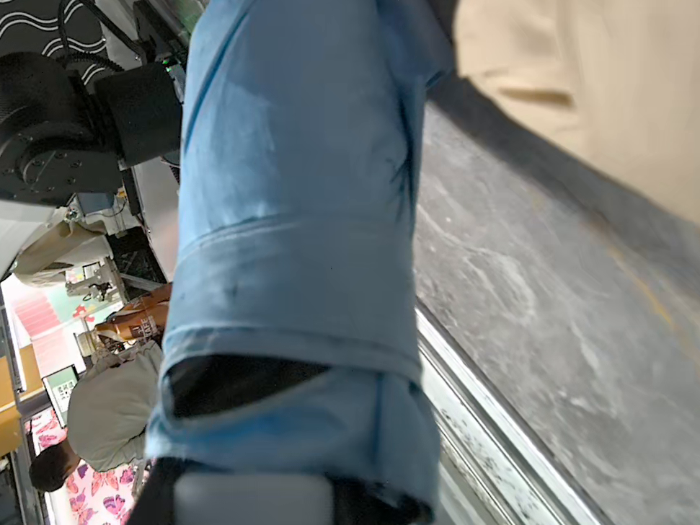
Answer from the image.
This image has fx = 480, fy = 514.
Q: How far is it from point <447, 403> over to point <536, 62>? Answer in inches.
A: Around 6.9 inches.
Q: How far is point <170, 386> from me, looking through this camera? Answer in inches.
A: Around 3.1 inches.
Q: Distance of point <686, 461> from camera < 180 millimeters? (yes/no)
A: Yes.
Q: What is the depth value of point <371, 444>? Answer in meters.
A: Around 0.083 meters.
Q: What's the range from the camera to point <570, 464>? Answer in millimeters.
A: Around 181 millimeters.
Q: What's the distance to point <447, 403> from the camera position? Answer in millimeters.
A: Around 225 millimeters.
